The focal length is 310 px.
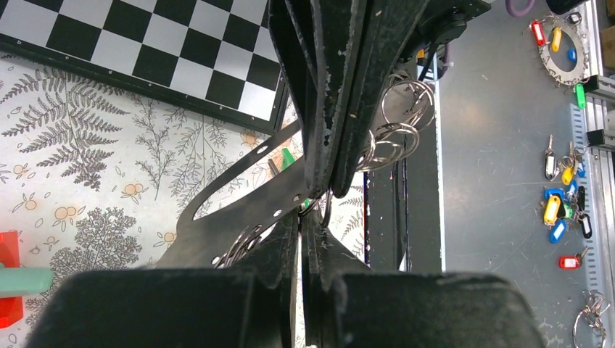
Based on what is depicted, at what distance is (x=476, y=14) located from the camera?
335mm

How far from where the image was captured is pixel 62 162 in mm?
292

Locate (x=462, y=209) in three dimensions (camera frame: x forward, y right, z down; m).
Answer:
(0.468, 0.231, 0.048)

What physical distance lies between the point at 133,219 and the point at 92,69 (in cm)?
14.8

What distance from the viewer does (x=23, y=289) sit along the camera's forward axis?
9.76 inches

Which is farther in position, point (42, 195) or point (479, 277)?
point (42, 195)

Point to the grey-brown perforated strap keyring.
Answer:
[261,210]

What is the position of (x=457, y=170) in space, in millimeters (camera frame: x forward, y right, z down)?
(474, 227, -11)

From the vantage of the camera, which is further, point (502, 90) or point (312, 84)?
point (502, 90)

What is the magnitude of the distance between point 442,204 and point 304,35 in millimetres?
412

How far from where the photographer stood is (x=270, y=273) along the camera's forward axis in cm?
7.4

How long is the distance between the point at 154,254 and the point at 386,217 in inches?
11.03

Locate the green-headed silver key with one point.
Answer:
(288, 159)

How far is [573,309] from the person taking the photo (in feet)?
1.768

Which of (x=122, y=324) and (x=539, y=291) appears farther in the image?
(x=539, y=291)

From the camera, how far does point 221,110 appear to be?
333 mm

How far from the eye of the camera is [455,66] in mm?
498

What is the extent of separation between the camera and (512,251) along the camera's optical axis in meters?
0.499

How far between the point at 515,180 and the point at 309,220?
20.77 inches
